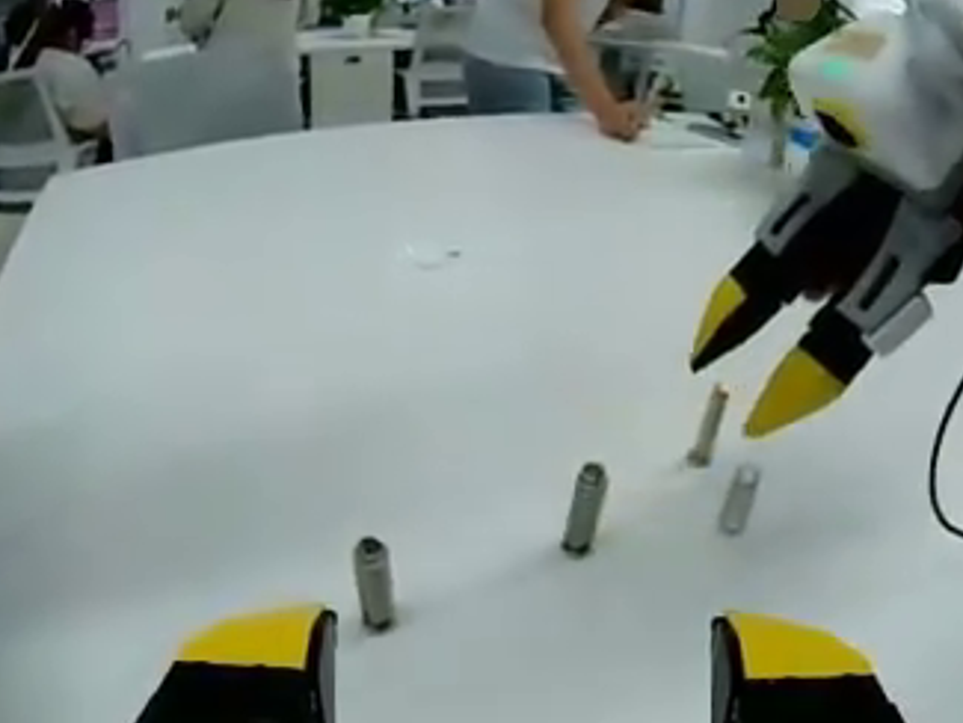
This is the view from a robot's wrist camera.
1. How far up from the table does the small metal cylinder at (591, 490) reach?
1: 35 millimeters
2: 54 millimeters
2
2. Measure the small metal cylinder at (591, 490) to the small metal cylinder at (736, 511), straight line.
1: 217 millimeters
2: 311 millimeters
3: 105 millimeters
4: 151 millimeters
3
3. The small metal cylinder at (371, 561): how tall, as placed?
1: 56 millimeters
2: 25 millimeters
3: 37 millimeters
1
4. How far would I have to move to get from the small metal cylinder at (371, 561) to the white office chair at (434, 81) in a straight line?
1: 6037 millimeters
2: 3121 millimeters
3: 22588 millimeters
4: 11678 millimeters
2
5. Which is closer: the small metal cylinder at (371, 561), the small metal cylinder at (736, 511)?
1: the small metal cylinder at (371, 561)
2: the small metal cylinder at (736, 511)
1
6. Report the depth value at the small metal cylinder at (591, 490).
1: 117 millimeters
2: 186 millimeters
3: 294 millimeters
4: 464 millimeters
3
